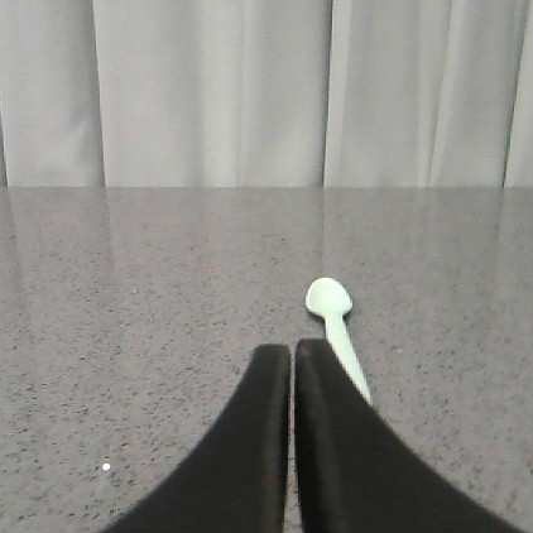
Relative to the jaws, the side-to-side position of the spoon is 33 millimeters to the right.
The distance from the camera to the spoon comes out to 444 millimeters.
